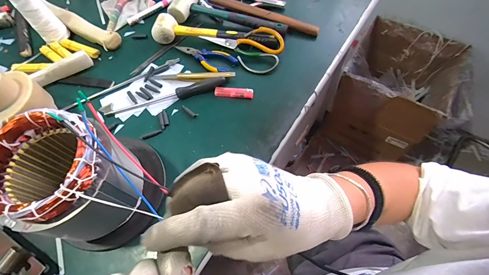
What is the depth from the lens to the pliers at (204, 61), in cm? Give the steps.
Edge pixels: (178, 50), (234, 57)
Actual size across the line of sight ≈ 12.7 cm
Apparent size = √((234 - 178)² + (57 - 50)²) = 56 px
Focal length ≈ 260 px
Depth = focal length · actual size / apparent size = 260 · 12.7 / 56 = 59.0 cm
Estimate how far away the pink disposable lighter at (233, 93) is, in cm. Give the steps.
Edge pixels: (214, 91), (253, 94)
Actual size across the line of sight ≈ 8.1 cm
Apparent size = √((253 - 214)² + (94 - 91)²) = 39 px
Depth = focal length · actual size / apparent size = 260 · 8.1 / 39 = 54.0 cm
